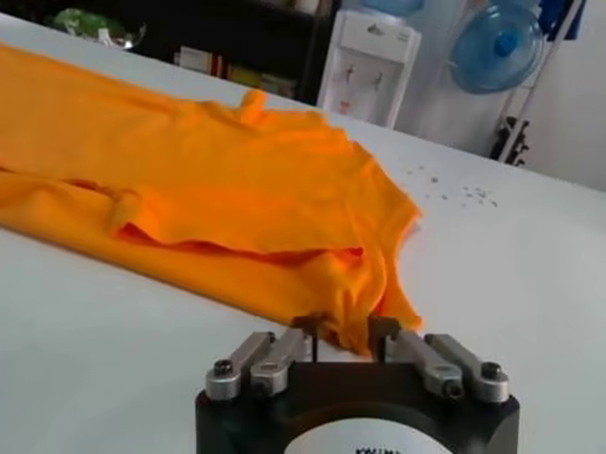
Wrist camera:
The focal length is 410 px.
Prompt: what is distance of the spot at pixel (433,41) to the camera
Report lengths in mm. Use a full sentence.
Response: Relative to the camera, the spot at pixel (433,41) sits at a depth of 1542 millimeters.

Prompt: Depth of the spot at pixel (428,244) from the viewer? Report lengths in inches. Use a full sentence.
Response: In camera coordinates, the spot at pixel (428,244) has a depth of 12 inches.

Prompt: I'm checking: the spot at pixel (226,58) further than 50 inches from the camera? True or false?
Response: true

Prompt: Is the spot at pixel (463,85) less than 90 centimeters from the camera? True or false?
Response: false

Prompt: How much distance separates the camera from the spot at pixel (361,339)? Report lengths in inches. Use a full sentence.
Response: The spot at pixel (361,339) sits 10 inches from the camera.

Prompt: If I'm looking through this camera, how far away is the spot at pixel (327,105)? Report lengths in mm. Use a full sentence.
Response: Seen from the camera, the spot at pixel (327,105) lies at a depth of 1542 millimeters.

